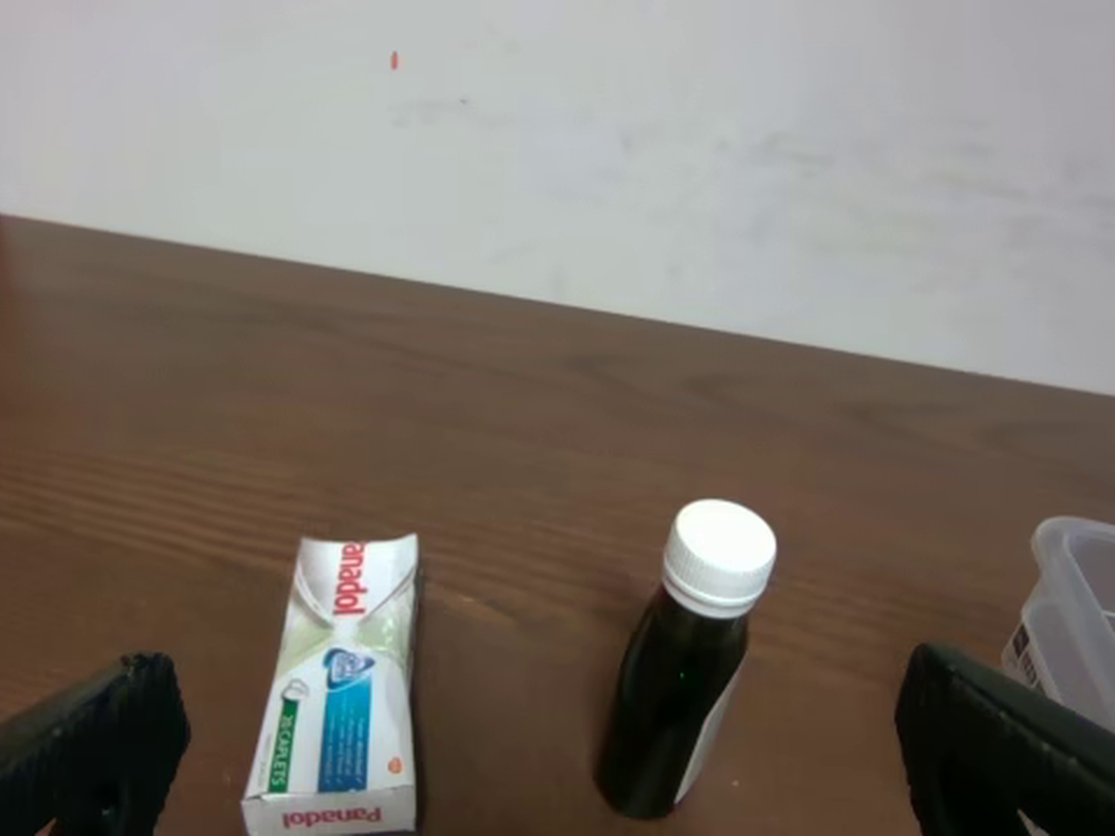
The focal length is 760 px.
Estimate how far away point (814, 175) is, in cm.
55.4
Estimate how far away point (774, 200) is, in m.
0.568
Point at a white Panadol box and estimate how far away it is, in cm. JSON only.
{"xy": [333, 686], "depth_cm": 25.2}
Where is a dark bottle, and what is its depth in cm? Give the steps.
Position in the image: (693, 674)
Edge pixels: (631, 641), (737, 680)
Span in pixels = √((737 − 631)² + (680 − 641)²) = 113 px
True span ≈ 3.4 cm
Depth = focal length × true span ÷ span in pixels = 760 × 3.4 ÷ 113 = 22.9 cm
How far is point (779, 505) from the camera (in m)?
0.427
